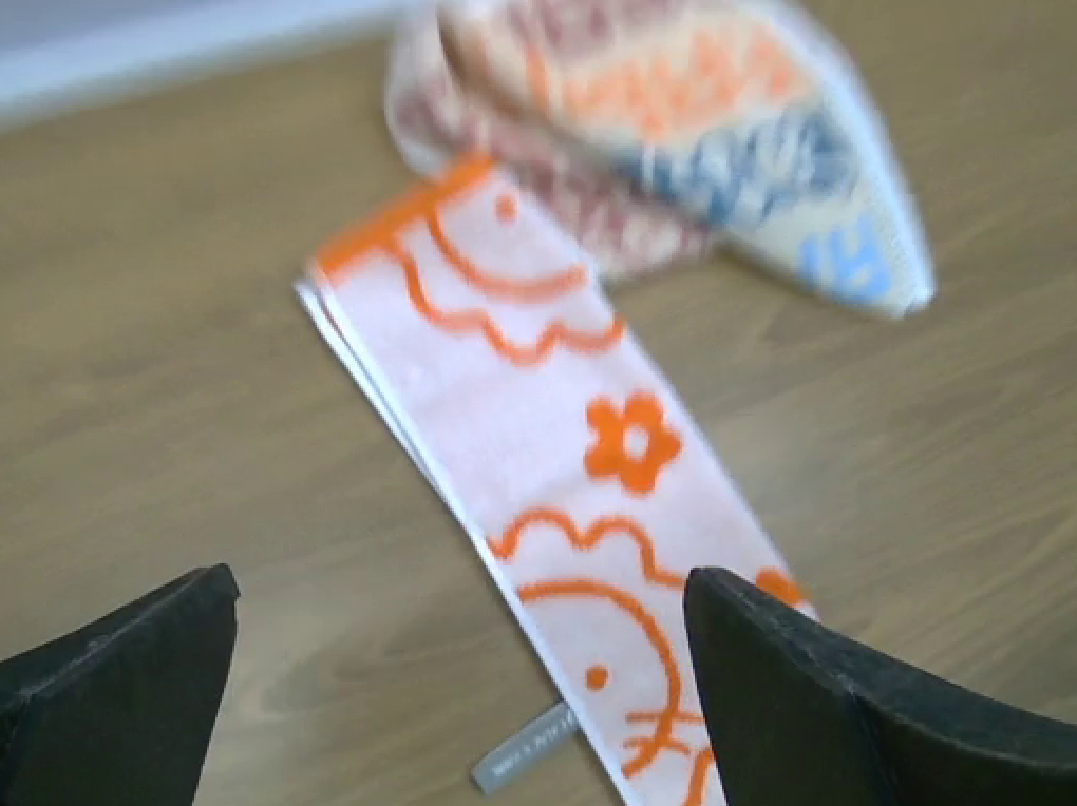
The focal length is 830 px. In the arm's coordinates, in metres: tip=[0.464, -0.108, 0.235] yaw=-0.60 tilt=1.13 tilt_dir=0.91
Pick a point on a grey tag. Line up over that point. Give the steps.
Grey tag: at (512, 760)
Spot straight below the gripper: (414, 650)
Error right in the picture ≈ 0.044 m
Error up in the picture ≈ -0.048 m
Picture right, in the arm's axes = (cos(yaw), sin(yaw)) = (cos(-0.60), sin(-0.60)) = (0.825, -0.565)
Picture up, in the arm's axes = (-sin(yaw), cos(yaw)) = (0.565, 0.825)
Move = error right × picture right + error up × picture up = 0.044 × (0.825, -0.565) + (-0.048) × (0.565, 0.825) = (0.009, -0.064) m
Target = tip + move = (0.464, -0.108) + (0.009, -0.064) = (0.473, -0.172) m
Distance to move = √(0.009² + (-0.064)²) = 0.065 m
Lined up already (within 0.02 m)? 0.065 ≥ 0.02, so no
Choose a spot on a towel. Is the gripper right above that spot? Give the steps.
Towel: at (469, 317)
Spot straight below the gripper: (414, 650)
Error right in the picture ≈ 0.023 m
Error up in the picture ≈ 0.158 m
Picture right, in the arm's axes = (cos(yaw), sin(yaw)) = (cos(-0.60), sin(-0.60)) = (0.825, -0.565)
Picture up, in the arm's axes = (-sin(yaw), cos(yaw)) = (0.565, 0.825)
Move = error right × picture right + error up × picture up = 0.023 × (0.825, -0.565) + 0.158 × (0.565, 0.825) = (0.108, 0.117) m
Target = tip + move = (0.464, -0.108) + (0.108, 0.117) = (0.572, 0.009) m
Distance to move = √(0.108² + 0.117²) = 0.159 m
Lined up (within 0.02 m)? 0.159 ≥ 0.02, so no
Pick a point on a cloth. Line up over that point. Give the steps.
Cloth: at (689, 89)
Spot straight below the gripper: (414, 650)
Error right in the picture ≈ 0.131 m
Error up in the picture ≈ 0.276 m
Picture right, in the arm's axes = (cos(yaw), sin(yaw)) = (cos(-0.60), sin(-0.60)) = (0.825, -0.565)
Picture up, in the arm's axes = (-sin(yaw), cos(yaw)) = (0.565, 0.825)
Move = error right × picture right + error up × picture up = 0.131 × (0.825, -0.565) + 0.276 × (0.565, 0.825) = (0.264, 0.154) m
Target = tip + move = (0.464, -0.108) + (0.264, 0.154) = (0.728, 0.046) m
Distance to move = √(0.264² + 0.154²) = 0.306 m
Lined up already (within 0.02 m)? 0.306 ≥ 0.02, so no
